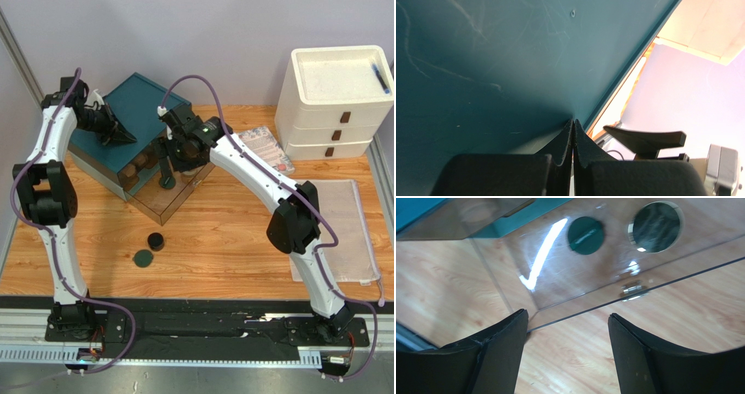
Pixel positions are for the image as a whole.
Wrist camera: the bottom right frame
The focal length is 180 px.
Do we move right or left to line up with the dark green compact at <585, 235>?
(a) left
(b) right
(b)

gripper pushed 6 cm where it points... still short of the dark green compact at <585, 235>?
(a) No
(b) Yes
(b)

